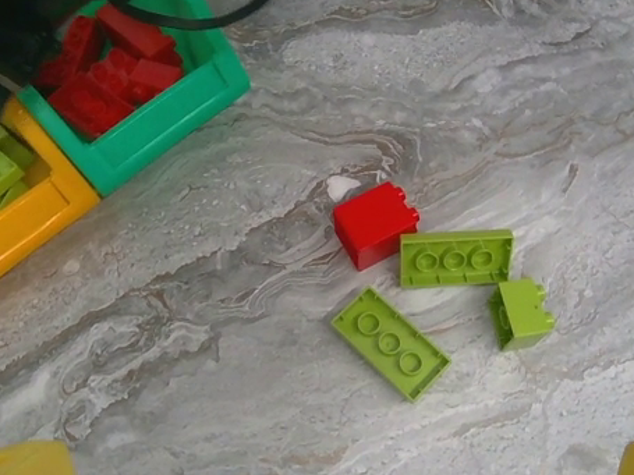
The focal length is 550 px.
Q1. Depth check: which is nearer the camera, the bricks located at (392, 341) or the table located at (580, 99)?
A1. The closer one is the bricks.

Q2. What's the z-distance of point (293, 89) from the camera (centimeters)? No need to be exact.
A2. The depth is 40 cm.

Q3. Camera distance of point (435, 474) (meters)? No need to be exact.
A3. Its depth is about 0.28 m.

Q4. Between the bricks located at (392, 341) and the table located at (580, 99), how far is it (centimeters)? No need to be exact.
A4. It comes to 22 cm.

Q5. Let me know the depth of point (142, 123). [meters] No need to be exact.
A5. Around 0.34 m.

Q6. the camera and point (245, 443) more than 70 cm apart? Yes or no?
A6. No.

